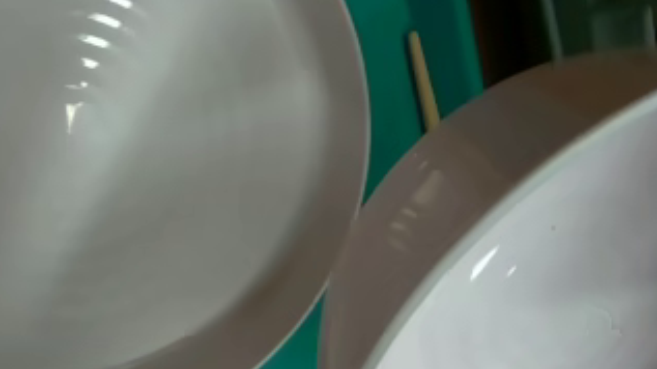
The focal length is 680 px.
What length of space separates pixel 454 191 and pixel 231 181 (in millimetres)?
153

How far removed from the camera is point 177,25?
214 mm

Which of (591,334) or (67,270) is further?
(67,270)

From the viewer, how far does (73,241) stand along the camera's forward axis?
0.213m

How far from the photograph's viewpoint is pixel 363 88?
0.222m

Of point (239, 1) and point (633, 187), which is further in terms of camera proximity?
point (239, 1)

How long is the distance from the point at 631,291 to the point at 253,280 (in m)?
0.135

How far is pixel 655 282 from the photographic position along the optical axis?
12.7cm

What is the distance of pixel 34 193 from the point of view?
20.7 centimetres

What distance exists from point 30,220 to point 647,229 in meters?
0.173

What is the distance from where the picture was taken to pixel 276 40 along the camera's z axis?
0.734 feet

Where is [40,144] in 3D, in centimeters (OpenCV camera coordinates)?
(-8.8, -1.2, 20.5)

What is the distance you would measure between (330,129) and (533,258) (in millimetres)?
123

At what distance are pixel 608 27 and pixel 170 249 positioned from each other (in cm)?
16.0

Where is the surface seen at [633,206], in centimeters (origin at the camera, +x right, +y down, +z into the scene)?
(5.2, 0.4, 11.6)

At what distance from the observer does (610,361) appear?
0.133 m

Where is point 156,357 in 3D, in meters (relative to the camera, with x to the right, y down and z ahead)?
(-0.058, 0.058, 0.225)

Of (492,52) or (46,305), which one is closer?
(46,305)

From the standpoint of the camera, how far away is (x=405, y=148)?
0.256 meters

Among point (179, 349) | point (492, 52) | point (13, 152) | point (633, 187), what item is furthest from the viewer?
point (492, 52)

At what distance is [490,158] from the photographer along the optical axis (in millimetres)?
84

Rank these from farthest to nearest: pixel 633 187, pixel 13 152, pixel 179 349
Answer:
pixel 179 349, pixel 13 152, pixel 633 187

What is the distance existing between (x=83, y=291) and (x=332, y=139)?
96 mm
